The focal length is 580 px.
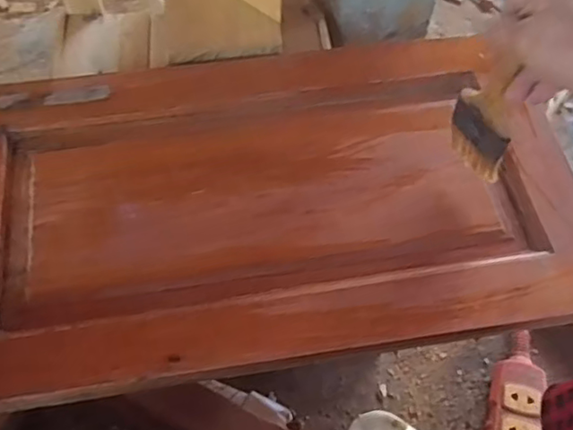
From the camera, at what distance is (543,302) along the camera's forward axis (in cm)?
49.2

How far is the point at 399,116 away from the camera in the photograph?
0.600m

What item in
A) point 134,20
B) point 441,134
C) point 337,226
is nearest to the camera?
point 337,226

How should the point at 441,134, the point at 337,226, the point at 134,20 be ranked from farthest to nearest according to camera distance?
1. the point at 134,20
2. the point at 441,134
3. the point at 337,226

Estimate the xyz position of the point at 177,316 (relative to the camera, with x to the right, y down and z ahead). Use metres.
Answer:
(-0.089, 0.082, 0.472)

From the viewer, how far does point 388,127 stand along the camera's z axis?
59.4 centimetres

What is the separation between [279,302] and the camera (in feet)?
1.574

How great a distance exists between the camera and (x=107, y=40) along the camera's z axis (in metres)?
0.687

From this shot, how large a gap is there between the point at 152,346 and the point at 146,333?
0.040 feet

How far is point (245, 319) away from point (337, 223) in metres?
0.127

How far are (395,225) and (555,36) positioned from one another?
22.2 cm

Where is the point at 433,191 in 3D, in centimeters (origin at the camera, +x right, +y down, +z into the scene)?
(14.0, -2.3, 55.1)

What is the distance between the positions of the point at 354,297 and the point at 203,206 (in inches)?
6.54

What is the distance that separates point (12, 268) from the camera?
19.60 inches

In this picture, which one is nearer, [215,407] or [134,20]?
[215,407]

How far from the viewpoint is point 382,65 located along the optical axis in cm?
62.7

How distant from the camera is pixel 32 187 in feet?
1.778

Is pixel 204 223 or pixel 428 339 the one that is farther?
pixel 204 223

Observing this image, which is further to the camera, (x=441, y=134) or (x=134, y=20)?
(x=134, y=20)

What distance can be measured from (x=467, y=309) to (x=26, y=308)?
1.199ft

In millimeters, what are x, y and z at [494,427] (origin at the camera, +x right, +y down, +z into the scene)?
(227, 232, 639)

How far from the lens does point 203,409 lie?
606mm

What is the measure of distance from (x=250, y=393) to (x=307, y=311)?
0.769 feet
